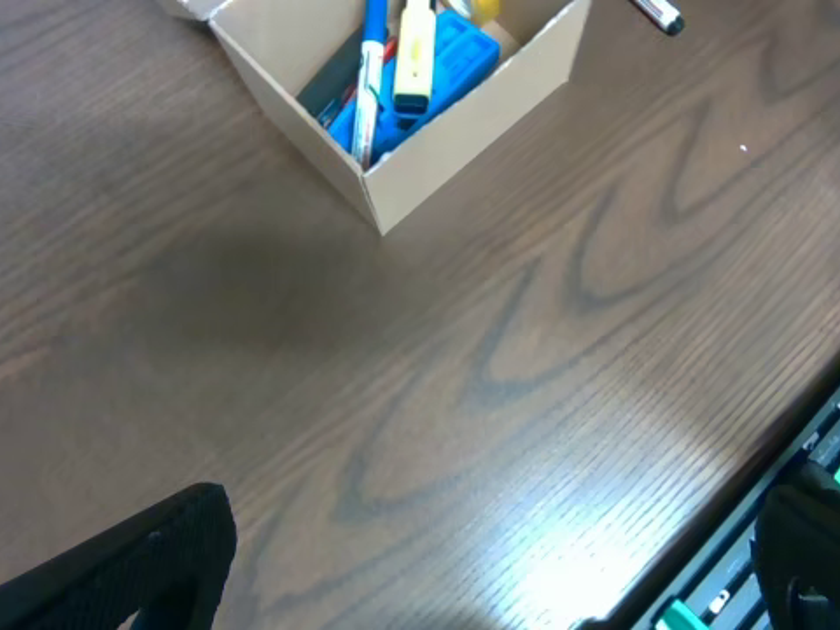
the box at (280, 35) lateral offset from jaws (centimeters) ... 13.9 to the left
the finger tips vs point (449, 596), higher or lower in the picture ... higher
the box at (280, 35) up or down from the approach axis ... up
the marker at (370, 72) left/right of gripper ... left
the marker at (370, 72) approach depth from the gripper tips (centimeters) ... 35.0
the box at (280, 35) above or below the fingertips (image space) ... above
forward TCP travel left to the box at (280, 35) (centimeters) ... 34.9
